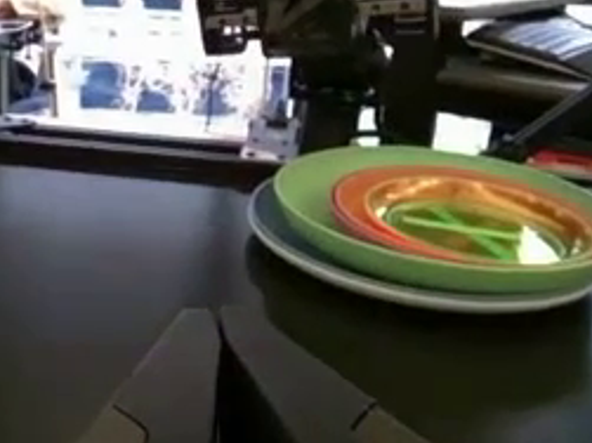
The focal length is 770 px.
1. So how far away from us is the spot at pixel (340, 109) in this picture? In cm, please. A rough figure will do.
74 cm.
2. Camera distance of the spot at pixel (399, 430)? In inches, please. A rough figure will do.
3 in.
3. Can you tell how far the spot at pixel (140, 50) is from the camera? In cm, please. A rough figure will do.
300 cm.
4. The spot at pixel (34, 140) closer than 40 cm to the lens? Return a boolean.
False
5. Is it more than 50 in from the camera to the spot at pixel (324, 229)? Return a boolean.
False
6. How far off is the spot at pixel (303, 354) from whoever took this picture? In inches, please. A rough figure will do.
4 in.
